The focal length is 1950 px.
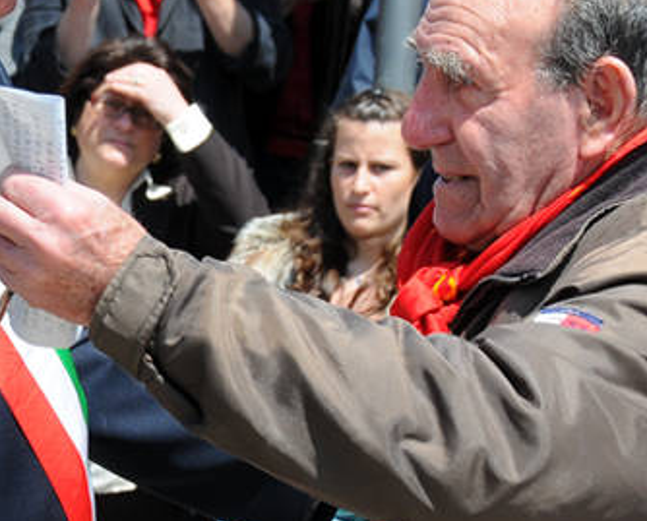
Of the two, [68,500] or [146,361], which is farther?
[68,500]

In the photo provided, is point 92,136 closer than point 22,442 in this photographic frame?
No

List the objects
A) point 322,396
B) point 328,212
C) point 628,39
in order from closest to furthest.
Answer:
1. point 322,396
2. point 628,39
3. point 328,212

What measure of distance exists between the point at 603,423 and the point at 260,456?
39 cm

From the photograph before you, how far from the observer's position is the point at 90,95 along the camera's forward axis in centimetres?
562

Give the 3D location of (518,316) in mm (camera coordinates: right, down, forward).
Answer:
(247, 71, 2499)

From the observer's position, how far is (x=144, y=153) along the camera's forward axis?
18.4 ft

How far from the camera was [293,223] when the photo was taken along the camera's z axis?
5.29 metres

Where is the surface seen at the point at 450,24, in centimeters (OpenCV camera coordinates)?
(17, -32, 262)

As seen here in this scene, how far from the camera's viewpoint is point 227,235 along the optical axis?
575cm

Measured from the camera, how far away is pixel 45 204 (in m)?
2.24

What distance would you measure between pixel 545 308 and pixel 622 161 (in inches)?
13.1

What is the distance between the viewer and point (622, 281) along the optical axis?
2352mm

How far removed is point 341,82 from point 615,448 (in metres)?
4.13

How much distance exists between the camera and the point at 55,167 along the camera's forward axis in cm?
238

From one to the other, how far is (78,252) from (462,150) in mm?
654

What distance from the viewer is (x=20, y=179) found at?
228 centimetres

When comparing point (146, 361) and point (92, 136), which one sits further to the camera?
point (92, 136)

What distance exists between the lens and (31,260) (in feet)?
7.34

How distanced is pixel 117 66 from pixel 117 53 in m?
0.05

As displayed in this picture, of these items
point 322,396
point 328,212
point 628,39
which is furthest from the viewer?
point 328,212

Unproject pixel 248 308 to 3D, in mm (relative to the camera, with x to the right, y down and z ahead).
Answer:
(-83, 54, 2184)

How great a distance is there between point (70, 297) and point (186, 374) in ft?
0.55
